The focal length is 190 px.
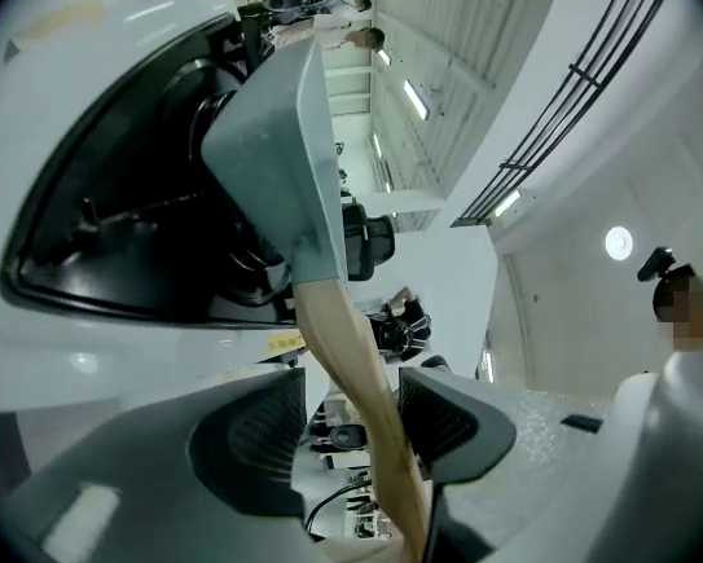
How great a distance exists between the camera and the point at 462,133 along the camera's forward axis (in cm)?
203.3

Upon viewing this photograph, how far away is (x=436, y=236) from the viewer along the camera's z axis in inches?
133.63

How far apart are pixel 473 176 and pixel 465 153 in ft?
1.068

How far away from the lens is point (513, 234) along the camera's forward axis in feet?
12.759

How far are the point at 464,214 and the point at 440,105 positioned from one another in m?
1.978

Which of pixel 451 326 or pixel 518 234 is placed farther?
pixel 518 234

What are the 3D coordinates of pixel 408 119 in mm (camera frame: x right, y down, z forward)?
(1238, -3608, 3480)

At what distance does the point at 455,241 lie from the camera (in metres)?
3.376

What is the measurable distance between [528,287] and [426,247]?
11.325 ft

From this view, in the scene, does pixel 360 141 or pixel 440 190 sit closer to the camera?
pixel 440 190

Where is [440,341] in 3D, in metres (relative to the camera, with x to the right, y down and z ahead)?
(1.519, 1.029, 3.082)

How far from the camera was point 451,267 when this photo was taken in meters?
3.286

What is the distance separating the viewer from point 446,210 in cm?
276.9

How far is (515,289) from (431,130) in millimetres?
4601

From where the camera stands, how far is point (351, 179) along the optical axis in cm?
543.2

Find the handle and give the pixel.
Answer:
[359,383]

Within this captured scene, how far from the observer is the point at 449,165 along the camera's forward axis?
8.502 ft

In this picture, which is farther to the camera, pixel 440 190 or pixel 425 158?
pixel 425 158
